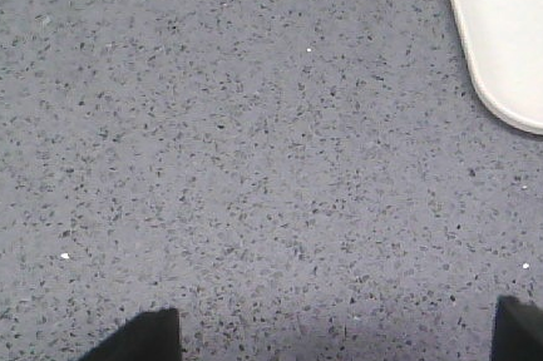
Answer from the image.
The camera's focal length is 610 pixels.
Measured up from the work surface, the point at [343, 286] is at 0.0 centimetres.
